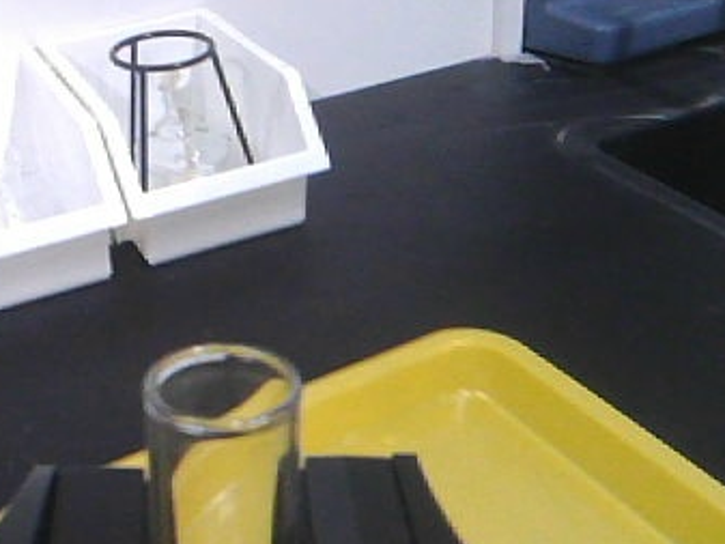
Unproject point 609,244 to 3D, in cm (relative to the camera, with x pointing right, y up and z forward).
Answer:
(17.1, 1.9, 77.2)

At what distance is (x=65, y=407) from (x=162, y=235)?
16.8cm

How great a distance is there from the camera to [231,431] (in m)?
0.098

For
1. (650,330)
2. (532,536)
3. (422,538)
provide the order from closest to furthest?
(422,538) → (532,536) → (650,330)

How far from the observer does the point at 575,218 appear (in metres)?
0.803

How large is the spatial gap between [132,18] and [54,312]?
0.301m

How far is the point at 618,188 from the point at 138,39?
0.386 metres

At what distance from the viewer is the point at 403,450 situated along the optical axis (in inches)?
23.11

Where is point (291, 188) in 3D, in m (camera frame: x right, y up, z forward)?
(-0.052, 0.062, 0.774)

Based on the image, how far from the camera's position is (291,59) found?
0.977 m

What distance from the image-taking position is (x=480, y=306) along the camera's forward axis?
706mm

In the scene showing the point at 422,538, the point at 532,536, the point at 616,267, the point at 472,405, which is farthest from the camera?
the point at 616,267

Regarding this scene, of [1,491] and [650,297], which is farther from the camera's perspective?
[650,297]

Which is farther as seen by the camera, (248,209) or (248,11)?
(248,11)

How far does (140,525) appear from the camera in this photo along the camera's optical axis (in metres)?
0.103

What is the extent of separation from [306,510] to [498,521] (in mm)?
457

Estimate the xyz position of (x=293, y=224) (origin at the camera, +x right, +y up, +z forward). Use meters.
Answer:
(-0.052, 0.036, 0.800)

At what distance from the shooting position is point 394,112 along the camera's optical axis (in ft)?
3.197

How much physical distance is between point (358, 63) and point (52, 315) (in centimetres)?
44.1

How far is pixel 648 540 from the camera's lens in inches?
20.99

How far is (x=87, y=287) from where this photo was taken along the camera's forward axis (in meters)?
0.730

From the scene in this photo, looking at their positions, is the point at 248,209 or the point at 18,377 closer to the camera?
the point at 18,377

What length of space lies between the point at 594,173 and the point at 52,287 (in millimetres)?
431
